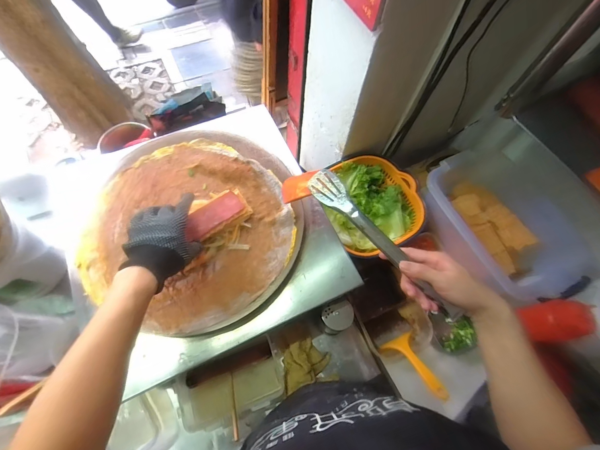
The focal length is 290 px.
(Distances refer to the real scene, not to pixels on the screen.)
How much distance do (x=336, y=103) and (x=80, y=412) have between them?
2.149 ft

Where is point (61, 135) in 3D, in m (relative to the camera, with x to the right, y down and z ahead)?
(-1.671, -0.629, 2.055)

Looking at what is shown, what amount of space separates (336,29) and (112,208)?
0.52m

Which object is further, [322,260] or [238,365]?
[238,365]

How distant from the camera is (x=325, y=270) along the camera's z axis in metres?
0.53

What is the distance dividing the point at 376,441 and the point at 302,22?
0.79 metres

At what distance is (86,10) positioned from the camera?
200.5 cm

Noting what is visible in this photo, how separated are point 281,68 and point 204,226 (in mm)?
624

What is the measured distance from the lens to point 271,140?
2.106 feet

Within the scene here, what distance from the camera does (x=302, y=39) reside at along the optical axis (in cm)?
71.3

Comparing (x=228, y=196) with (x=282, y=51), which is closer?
(x=228, y=196)

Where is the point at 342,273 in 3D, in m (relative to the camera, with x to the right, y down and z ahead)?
(0.078, 0.089, 0.534)

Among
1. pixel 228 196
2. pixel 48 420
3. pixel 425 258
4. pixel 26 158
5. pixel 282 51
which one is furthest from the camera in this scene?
pixel 26 158

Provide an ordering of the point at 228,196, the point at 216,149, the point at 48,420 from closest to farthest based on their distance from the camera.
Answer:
the point at 48,420
the point at 228,196
the point at 216,149

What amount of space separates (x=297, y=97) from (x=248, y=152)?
405 millimetres

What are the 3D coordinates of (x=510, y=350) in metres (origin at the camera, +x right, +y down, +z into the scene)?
(0.257, 0.153, 0.358)

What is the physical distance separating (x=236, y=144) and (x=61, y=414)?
0.48 meters

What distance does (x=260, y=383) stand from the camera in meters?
0.60

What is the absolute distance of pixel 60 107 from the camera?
1761mm

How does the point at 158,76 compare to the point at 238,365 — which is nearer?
the point at 238,365

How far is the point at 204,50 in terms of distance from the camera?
2470mm

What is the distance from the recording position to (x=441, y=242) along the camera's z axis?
710 millimetres

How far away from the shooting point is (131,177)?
550mm
